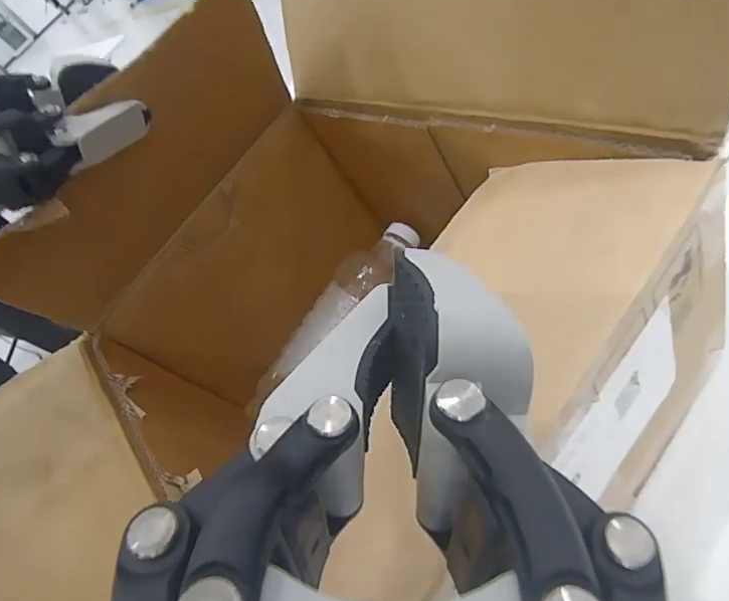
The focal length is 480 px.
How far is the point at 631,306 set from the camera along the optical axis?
5.89 inches

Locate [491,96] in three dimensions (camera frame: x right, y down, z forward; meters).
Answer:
(0.060, -0.100, 0.229)

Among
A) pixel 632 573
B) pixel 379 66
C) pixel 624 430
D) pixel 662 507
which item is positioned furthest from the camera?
pixel 379 66

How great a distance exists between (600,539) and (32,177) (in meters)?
0.264

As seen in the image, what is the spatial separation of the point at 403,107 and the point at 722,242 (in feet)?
0.602

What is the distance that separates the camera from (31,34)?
17.023ft

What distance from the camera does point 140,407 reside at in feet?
0.953

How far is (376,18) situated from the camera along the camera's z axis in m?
0.272

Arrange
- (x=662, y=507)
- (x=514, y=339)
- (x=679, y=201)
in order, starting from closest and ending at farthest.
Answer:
(x=514, y=339) < (x=679, y=201) < (x=662, y=507)

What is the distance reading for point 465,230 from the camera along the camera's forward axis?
0.751ft

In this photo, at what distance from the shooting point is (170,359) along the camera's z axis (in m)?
0.369

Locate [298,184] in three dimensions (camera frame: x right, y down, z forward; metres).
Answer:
(-0.054, -0.090, 0.380)

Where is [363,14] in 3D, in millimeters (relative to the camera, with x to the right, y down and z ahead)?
(-3, -169, 280)

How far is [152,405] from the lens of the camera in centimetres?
30.3

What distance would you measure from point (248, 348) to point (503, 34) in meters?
0.293

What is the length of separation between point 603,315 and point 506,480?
10.0cm

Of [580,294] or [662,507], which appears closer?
[580,294]

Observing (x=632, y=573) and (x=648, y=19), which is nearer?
(x=632, y=573)

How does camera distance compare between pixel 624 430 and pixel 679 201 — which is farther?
pixel 624 430

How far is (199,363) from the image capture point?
383 millimetres

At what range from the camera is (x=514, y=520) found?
0.068 m

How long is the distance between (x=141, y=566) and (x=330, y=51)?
1.059 ft

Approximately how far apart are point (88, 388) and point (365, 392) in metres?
0.251
